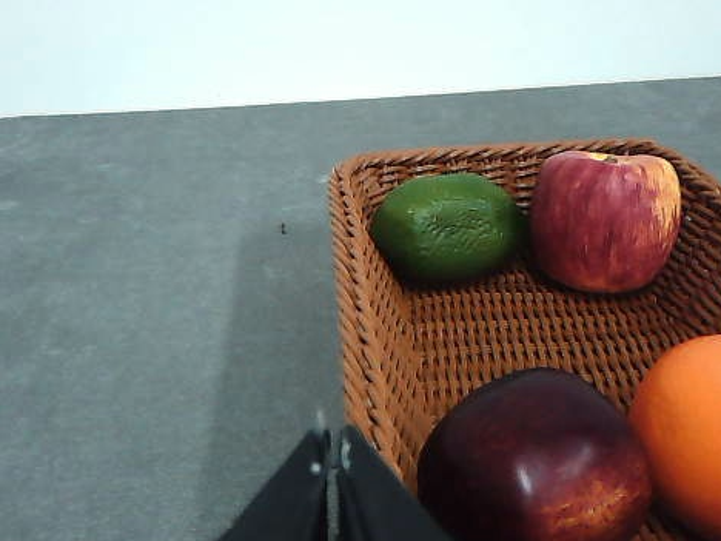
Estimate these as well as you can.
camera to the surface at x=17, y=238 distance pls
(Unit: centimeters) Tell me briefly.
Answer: Depth: 48.1 cm.
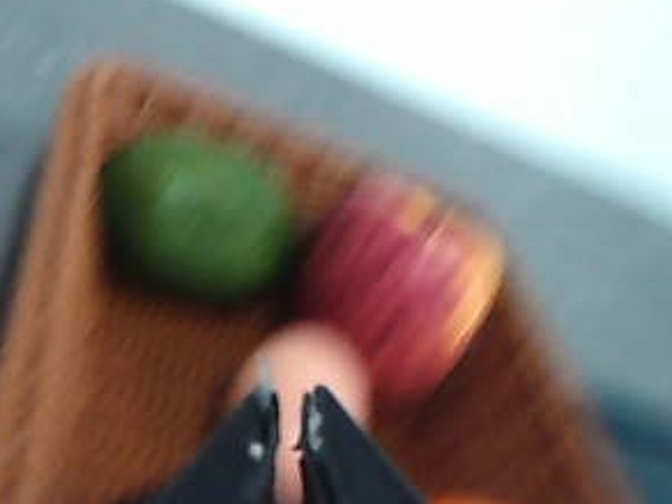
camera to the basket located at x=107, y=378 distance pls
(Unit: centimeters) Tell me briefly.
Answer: Depth: 34.1 cm.
